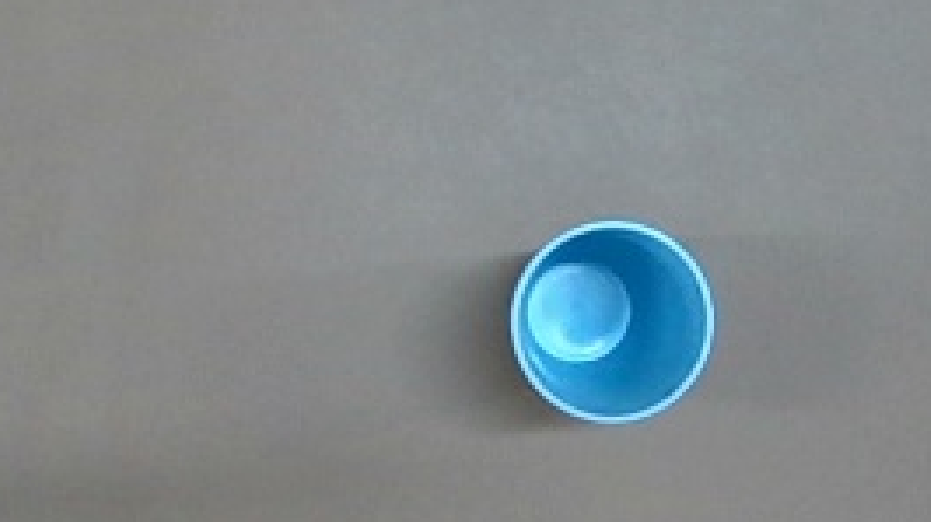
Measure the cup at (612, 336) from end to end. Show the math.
True span ≈ 8.5 cm
Endpoints: (612, 222), (612, 422)
Span in the image = 422 - 222 = 200 px
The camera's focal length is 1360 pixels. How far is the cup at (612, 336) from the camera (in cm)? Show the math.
Distance = focal length · true span / span in the image = 1360 · 8.5 / 200 = 57.8 cm
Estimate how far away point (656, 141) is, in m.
0.629
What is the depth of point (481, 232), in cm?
63.3
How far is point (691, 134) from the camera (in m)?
0.628
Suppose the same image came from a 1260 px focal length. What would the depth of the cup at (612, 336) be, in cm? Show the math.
Distance = focal length · true span / span in the image = 1260 · 8.5 / 200 = 53.5 cm
